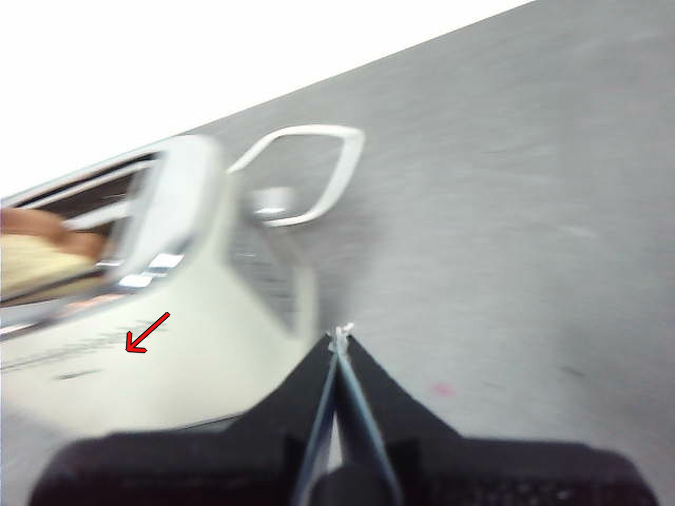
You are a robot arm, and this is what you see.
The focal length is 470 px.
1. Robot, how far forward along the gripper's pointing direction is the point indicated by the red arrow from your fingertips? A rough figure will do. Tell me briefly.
Around 0.14 m to go.
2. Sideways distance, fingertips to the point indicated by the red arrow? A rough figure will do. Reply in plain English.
For the point indicated by the red arrow: 0.13 m to the left.
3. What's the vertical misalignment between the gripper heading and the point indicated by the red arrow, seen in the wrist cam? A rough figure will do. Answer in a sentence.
Go 0.09 m down.
